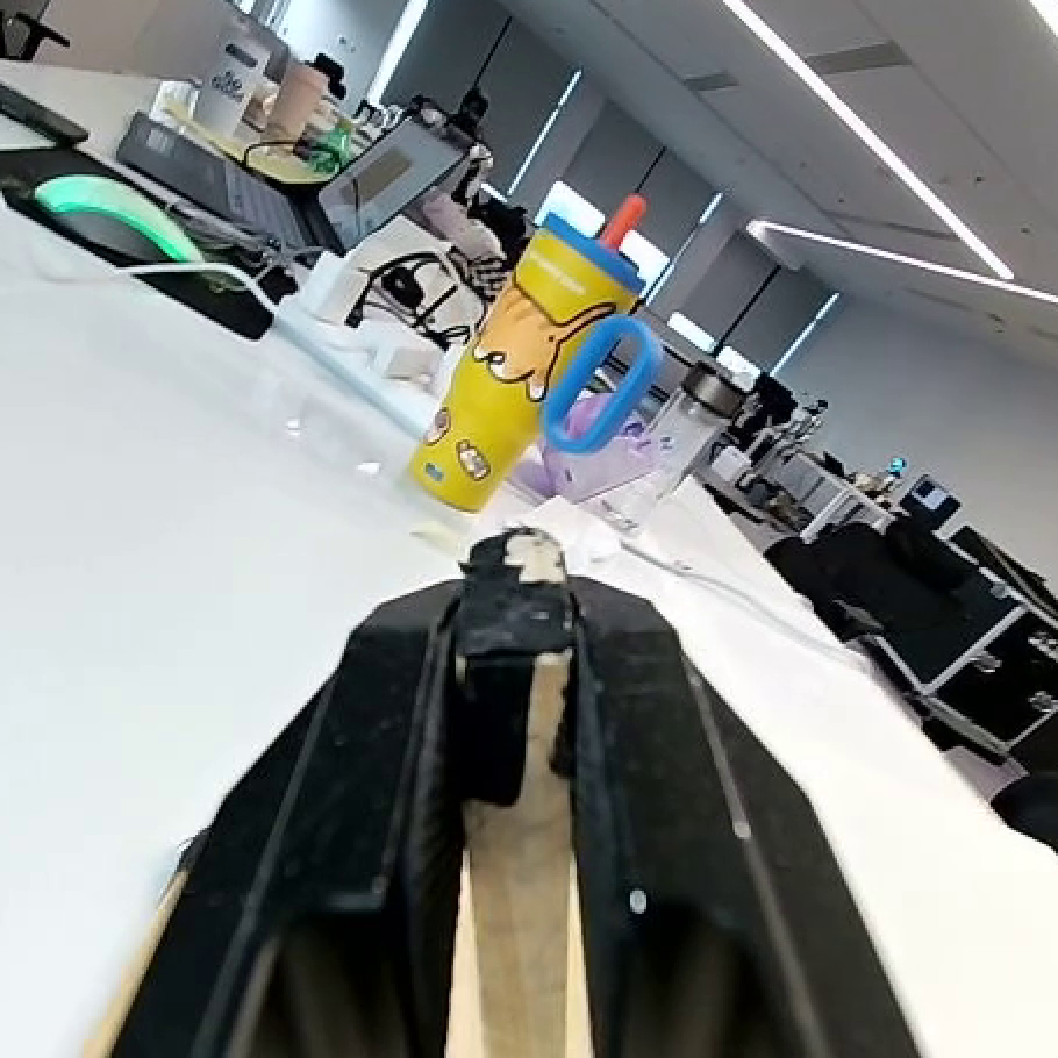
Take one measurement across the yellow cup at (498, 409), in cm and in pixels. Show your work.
Actual size ~ 20.0 cm
Edge pixels: (444, 498), (598, 247)
Size in pixels = sqrt((598 - 444)**2 + (498 - 247)**2) = 294 px
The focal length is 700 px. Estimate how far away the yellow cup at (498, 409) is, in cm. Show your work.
Distance = focal length * actual size / size in pixels = 700 * 20.0 / 294 = 47.6 cm
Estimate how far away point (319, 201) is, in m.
1.059
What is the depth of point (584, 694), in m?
0.068
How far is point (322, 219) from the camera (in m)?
1.004
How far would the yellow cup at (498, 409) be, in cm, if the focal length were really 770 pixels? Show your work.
Distance = focal length * actual size / size in pixels = 770 * 20.0 / 294 = 52.4 cm
